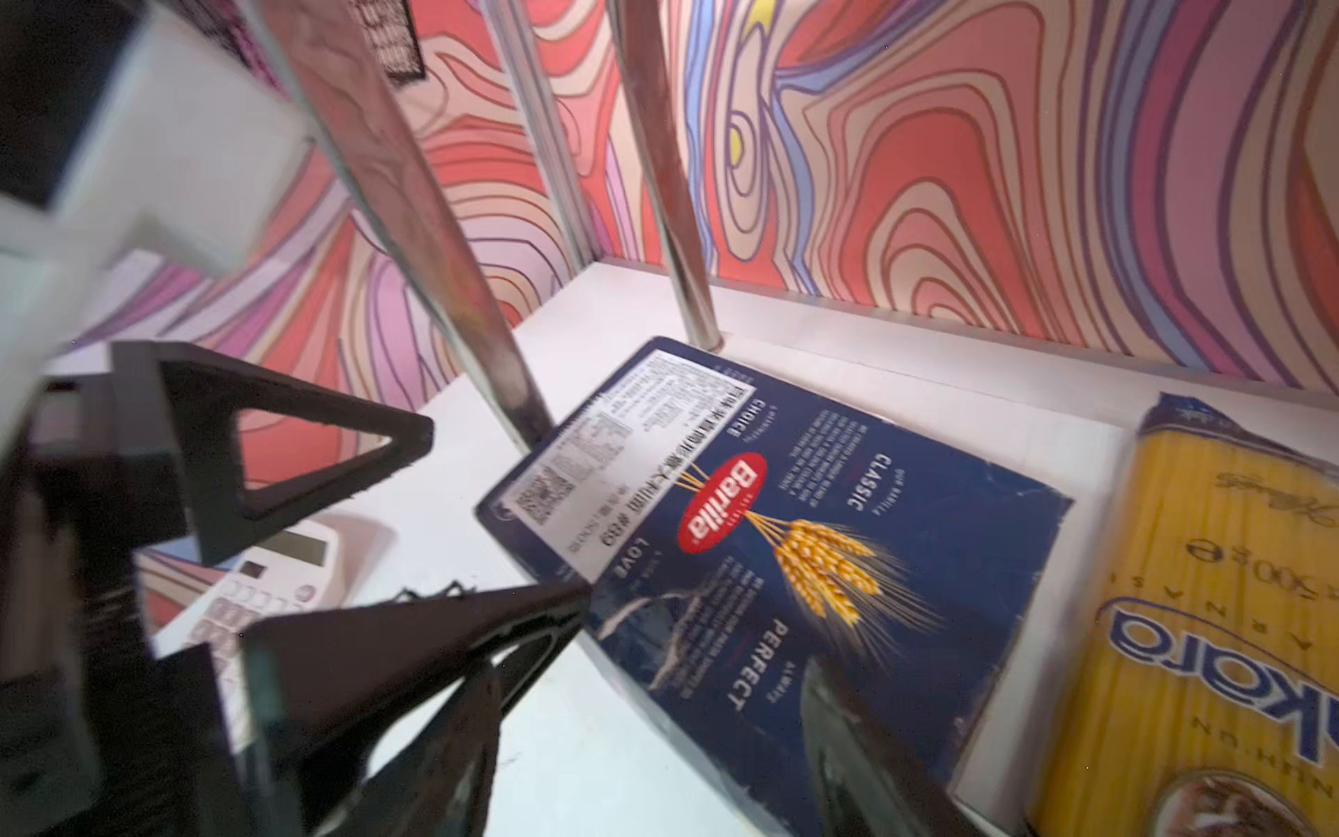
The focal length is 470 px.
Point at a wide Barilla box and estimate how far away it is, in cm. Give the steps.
Position in the image: (774, 530)
Edges: (494, 488), (988, 691)
Size in pixels = sqrt((988 - 494)^2 + (691 - 488)^2) = 534 px
Actual size: about 21.5 cm
Distance = focal length * actual size / size in pixels = 470 * 21.5 / 534 = 18.9 cm
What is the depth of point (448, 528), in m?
0.406
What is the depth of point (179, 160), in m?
0.076
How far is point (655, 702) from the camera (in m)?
0.168
